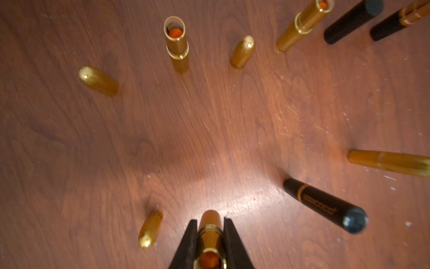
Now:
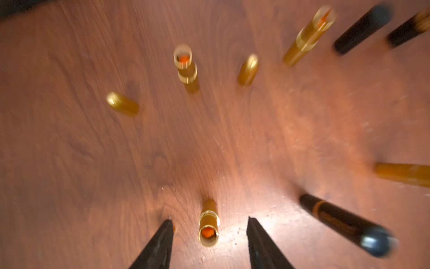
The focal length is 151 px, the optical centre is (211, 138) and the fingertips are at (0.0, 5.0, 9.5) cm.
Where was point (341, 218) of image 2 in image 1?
[322, 201]
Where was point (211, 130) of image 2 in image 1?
[202, 115]
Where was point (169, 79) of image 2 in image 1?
[154, 54]
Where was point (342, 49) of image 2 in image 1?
[331, 39]
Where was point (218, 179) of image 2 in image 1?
[208, 166]
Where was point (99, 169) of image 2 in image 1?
[72, 156]
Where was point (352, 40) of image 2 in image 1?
[343, 30]
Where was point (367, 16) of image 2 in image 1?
[363, 4]
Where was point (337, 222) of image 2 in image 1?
[318, 204]
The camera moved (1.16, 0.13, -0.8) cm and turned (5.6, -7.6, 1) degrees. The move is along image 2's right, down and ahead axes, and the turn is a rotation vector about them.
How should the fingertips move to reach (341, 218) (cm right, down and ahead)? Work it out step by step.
Match in image 1: (322, 201)
Lens distortion: small
With the camera's turn undone = (322, 201) rotated by (-5.6, 7.6, -1) degrees = (365, 226)
Shift in x = 365 - 341 = 24 px
Pixels from centre = 365 - 211 = 154 px
Depth = (focal length * move right - pixels from centre * move ahead) / shift = (151 * 1.16 - 154 * (-0.8)) / 24 = (175.16 - (-123.2)) / 24 = 298.36 / 24 = 12.4 cm
Right of the camera ≈ 10.7 cm
Down from the camera ≈ 6.2 cm
Offset = (right, down, depth) - fingertips = (10.7, 6.2, 12.4) - (0.0, 5.0, 9.5) = (10.7, 1.2, 2.9) cm
Between the fingers? no
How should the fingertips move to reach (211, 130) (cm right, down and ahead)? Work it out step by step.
Match in image 1: (202, 115)
Lens distortion: small, but non-square pixels can throw off triangulation
Depth by eye ≈ 18.6 cm
Right of the camera = (x - centre x) * depth / focal length = (211 - 211) * 18.6 / 151 = 0.0 cm
Down from the camera = (y - centre y) * depth / focal length = (130 - 138) * 18.6 / 151 = -1.0 cm
Offset = (right, down, depth) - fingertips = (0.0, -1.0, 18.6) - (0.0, 5.0, 9.5) = (0.0, -6.0, 9.1) cm
Between the fingers? no
